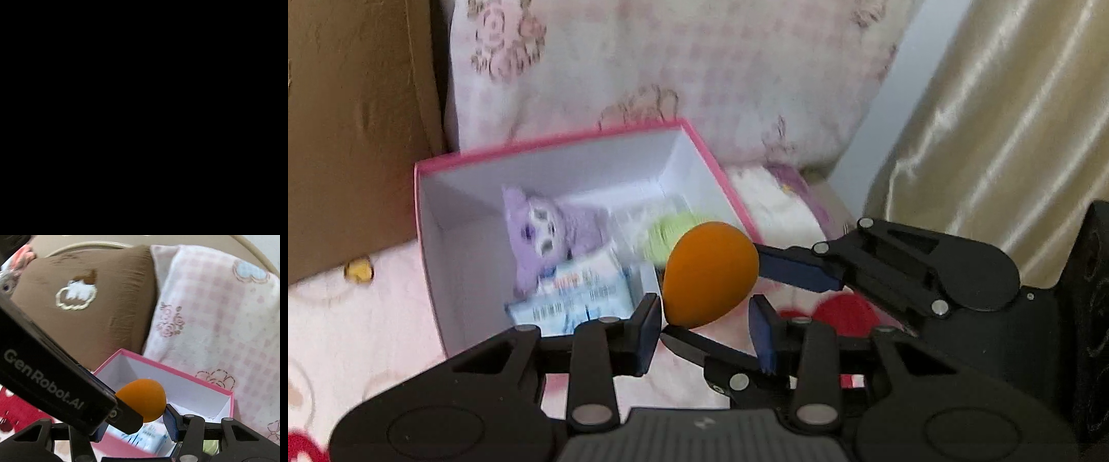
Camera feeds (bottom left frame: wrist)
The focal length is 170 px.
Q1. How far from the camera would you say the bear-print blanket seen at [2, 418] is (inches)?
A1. 12.4 in

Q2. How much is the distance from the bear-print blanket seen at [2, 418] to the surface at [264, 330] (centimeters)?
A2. 62.4 cm

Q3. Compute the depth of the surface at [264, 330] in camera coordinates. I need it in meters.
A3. 0.288 m

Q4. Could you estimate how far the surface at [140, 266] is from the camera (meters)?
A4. 0.389 m

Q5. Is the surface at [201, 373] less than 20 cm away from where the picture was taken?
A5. No

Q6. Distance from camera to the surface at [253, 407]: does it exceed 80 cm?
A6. No

